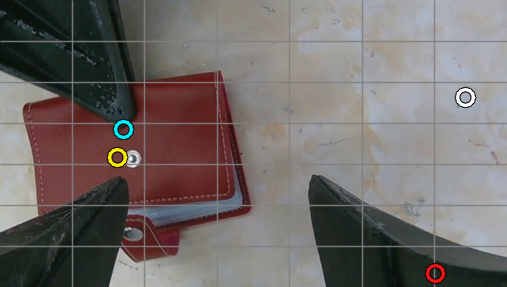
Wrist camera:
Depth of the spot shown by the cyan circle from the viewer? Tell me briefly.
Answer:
Depth: 17.8 cm.
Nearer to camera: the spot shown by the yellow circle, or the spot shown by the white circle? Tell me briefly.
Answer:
Looks like the spot shown by the yellow circle.
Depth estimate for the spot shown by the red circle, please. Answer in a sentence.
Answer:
It's roughly 6.4 cm from the lens.
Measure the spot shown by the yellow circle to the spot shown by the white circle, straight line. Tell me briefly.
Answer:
Close to 19.5 cm.
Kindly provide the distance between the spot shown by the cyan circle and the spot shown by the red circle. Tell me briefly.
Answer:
Approximately 15.3 cm.
